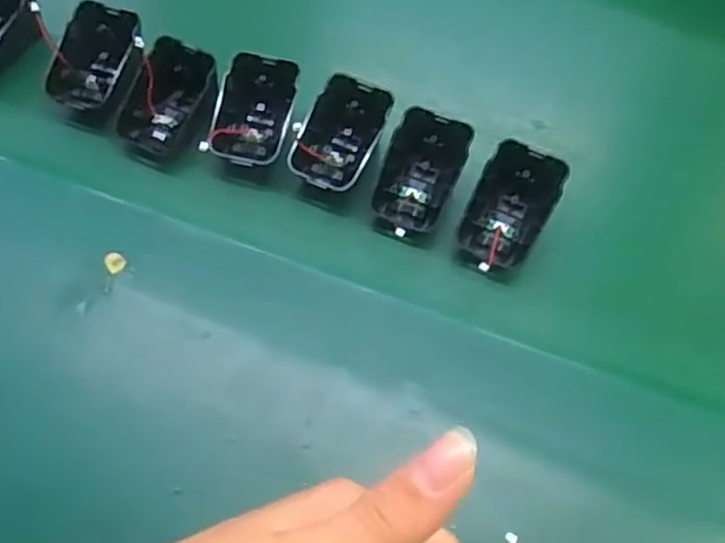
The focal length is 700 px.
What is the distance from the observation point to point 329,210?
16.81 inches

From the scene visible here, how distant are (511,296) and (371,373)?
1.117 meters

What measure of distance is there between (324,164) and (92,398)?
0.612 ft

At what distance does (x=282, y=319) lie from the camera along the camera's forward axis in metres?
0.385

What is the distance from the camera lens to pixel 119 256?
39.5cm

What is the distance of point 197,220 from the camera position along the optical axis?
1.366 ft

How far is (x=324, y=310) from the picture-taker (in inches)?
15.37

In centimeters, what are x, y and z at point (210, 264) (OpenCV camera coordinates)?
(-8.7, -0.4, 40.1)

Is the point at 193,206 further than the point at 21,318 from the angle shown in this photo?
Yes

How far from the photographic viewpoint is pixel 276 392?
1.186ft

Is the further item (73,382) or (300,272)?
(300,272)

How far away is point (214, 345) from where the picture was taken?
372mm

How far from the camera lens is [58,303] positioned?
14.94 inches

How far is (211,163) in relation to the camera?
43.6 centimetres

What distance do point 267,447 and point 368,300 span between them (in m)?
0.101

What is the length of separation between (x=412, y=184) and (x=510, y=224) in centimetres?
6.3

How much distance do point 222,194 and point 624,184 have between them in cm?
111.0

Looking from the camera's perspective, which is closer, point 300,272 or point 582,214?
point 300,272

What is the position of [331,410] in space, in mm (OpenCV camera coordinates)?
(-16, 71, 357)

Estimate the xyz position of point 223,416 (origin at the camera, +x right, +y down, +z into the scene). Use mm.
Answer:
(-71, 73, 354)

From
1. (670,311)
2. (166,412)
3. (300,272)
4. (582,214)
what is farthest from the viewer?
(670,311)

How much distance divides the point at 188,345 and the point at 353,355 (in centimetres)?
8.8

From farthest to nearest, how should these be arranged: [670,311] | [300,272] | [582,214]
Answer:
[670,311]
[582,214]
[300,272]
